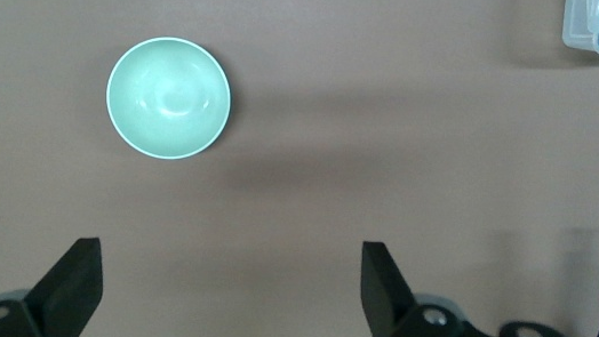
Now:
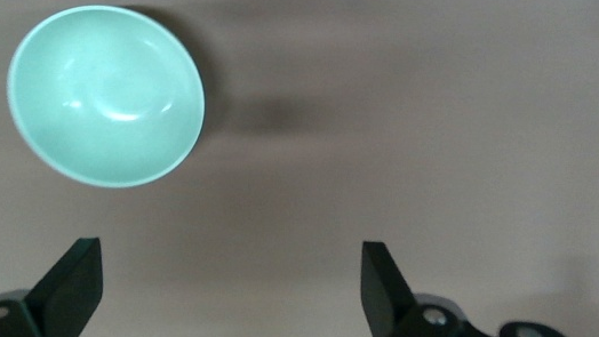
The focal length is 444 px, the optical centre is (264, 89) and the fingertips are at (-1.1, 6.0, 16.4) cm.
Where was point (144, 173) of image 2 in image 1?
[188, 149]
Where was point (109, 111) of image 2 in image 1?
[165, 109]
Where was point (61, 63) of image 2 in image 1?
[138, 76]
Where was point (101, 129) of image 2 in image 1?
[160, 121]
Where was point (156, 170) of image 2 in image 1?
[196, 147]
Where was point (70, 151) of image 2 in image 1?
[139, 134]
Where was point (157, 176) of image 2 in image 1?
[196, 151]
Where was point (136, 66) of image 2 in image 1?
[185, 81]
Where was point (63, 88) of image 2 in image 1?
[138, 93]
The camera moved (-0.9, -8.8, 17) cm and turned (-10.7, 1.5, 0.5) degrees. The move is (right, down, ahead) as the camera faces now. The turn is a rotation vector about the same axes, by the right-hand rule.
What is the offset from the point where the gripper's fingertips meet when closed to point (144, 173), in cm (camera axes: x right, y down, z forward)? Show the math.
Match in image 1: (188, 149)
Lens distortion: small
With the camera's turn undone = (188, 149) rotated by (10.7, -1.5, -0.5) degrees = (177, 66)
Shift in y = 66 − 173 = -107 px
Pixels from centre = 66 − 89 = -23 px
Depth = (focal length × move down − pixels from centre × move ahead) / shift = (444 × (-8.8) − (-23) × 17) / (-107) = (-3907.2 − (-391)) / (-107) = -3516.2 / (-107) = 32.9 cm
Right of the camera = (x − centre x) × depth / focal length = (144 − 264) × 32.9 / 444 = -8.9 cm
Down from the camera = (y − centre y) × depth / focal length = (173 − 89) × 32.9 / 444 = 6.2 cm
Offset = (right, down, depth) − fingertips = (-8.9, 6.2, 32.9) − (-1.1, 6.0, 16.4) = (-7.8, 0.2, 16.5) cm
Between the fingers? no
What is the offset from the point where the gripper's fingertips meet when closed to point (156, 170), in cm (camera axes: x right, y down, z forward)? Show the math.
Match in image 1: (196, 147)
Lens distortion: small
With the camera's turn undone = (196, 147) rotated by (10.7, -1.5, -0.5) degrees = (185, 64)
Shift in y = 64 − 170 = -106 px
Pixels from centre = 64 − 89 = -25 px
Depth = (focal length × move down − pixels from centre × move ahead) / shift = (444 × (-8.8) − (-25) × 17) / (-106) = (-3907.2 − (-425)) / (-106) = -3482.2 / (-106) = 32.9 cm
Right of the camera = (x − centre x) × depth / focal length = (156 − 264) × 32.9 / 444 = -8.0 cm
Down from the camera = (y − centre y) × depth / focal length = (170 − 89) × 32.9 / 444 = 6.0 cm
Offset = (right, down, depth) − fingertips = (-8.0, 6.0, 32.9) − (-1.1, 6.0, 16.4) = (-6.9, 0.0, 16.5) cm
Between the fingers? no
